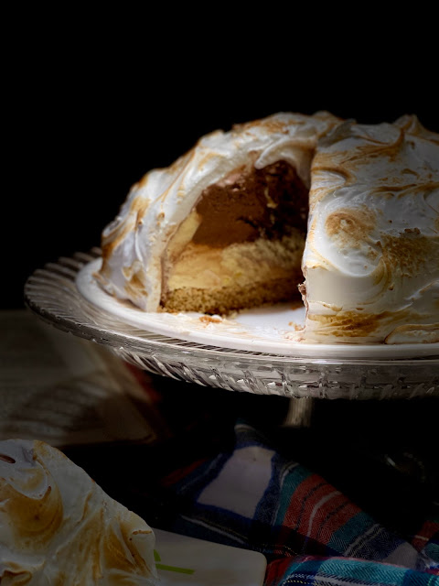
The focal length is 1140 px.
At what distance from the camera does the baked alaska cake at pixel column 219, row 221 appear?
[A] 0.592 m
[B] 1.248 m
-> A
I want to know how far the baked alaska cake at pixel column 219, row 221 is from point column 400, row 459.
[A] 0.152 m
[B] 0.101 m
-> A
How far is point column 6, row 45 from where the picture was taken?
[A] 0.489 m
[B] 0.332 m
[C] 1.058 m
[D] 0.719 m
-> D
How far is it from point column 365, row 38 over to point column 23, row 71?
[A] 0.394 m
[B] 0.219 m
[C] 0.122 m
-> B
